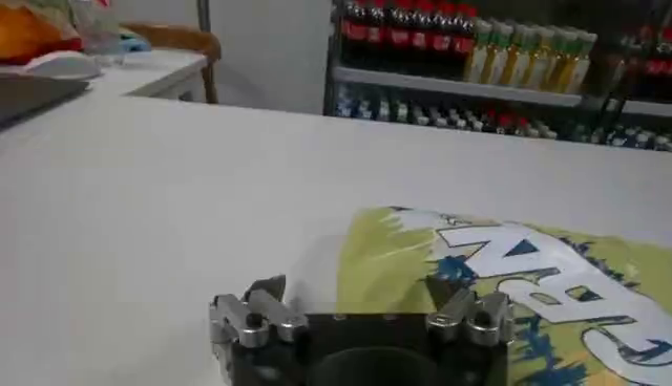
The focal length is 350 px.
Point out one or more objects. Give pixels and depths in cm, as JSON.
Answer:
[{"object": "shirt", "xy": [504, 273], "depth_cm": 22.4}]

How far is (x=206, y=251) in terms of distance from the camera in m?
0.265

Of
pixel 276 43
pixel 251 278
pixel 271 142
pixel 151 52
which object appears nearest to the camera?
pixel 251 278

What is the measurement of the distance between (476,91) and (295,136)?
3.171 ft

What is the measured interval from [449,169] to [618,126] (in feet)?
4.708

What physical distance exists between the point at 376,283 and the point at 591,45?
1393 millimetres

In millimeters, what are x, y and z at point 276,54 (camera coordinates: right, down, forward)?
(-301, -714, 1721)

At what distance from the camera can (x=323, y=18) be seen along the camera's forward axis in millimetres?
1617

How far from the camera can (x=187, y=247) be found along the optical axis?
0.266 metres

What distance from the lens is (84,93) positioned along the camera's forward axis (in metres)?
0.541

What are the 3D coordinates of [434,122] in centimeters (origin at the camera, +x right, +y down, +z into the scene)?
(37.2, -28.8, 132.6)

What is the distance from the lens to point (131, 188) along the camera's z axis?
1.074 feet

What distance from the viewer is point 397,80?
119.6 centimetres

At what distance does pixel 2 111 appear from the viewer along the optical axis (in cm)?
42.3

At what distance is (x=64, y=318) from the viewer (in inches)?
7.98

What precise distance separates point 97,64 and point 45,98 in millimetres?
192

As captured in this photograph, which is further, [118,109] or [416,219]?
[118,109]

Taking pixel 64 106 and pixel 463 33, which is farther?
pixel 463 33
